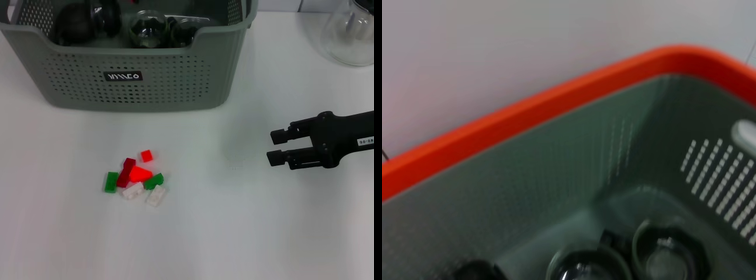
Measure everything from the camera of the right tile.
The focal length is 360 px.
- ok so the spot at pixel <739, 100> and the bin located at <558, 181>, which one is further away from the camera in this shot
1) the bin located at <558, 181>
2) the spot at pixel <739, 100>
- 1)
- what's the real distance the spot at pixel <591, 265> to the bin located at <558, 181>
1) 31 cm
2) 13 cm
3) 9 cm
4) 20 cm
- 3)
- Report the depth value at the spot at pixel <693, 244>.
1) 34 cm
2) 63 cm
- 1)
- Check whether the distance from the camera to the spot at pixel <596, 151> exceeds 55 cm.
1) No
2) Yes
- 1)
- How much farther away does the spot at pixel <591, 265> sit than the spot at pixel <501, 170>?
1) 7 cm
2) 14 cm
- 1)
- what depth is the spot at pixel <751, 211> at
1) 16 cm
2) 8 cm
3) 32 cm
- 3)
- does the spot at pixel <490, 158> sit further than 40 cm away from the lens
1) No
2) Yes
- 1)
